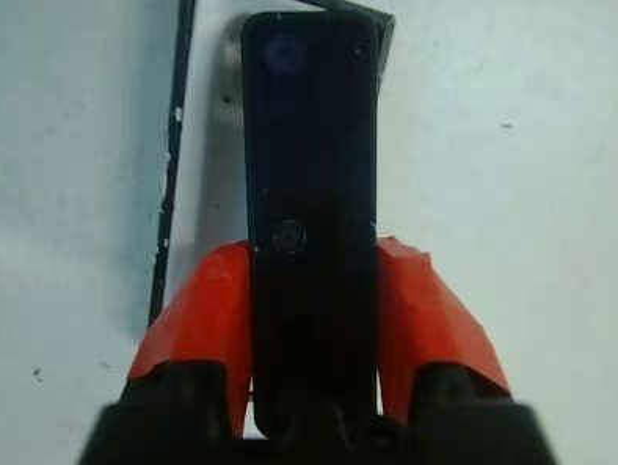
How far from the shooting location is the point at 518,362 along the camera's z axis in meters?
0.17

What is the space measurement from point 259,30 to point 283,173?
3.0 cm

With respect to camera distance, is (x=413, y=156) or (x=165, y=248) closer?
(x=165, y=248)

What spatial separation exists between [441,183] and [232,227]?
0.07 meters

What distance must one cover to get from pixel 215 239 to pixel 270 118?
0.109ft

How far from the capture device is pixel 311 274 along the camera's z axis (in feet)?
0.36

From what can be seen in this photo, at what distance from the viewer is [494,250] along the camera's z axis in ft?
0.51

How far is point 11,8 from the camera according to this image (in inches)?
4.71

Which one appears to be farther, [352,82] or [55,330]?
[55,330]

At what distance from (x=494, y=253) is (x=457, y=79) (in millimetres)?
56

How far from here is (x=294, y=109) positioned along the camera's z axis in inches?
4.21

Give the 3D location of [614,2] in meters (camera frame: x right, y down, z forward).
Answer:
(0.089, -0.066, 0.144)

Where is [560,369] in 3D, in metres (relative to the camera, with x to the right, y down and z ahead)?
(0.096, 0.052, 0.172)

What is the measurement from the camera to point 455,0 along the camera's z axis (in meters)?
0.14

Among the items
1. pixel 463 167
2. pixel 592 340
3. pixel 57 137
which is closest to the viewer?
pixel 57 137

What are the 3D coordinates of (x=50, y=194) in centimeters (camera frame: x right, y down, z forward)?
(-7.0, -1.0, 12.9)

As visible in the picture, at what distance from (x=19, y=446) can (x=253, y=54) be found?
0.452ft

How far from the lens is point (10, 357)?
13.6 centimetres

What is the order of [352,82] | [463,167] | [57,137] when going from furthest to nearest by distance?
[463,167]
[57,137]
[352,82]

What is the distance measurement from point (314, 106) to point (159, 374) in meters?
0.07

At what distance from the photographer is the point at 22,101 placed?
12.4 cm

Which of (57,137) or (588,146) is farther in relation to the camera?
(588,146)

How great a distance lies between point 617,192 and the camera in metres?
0.16
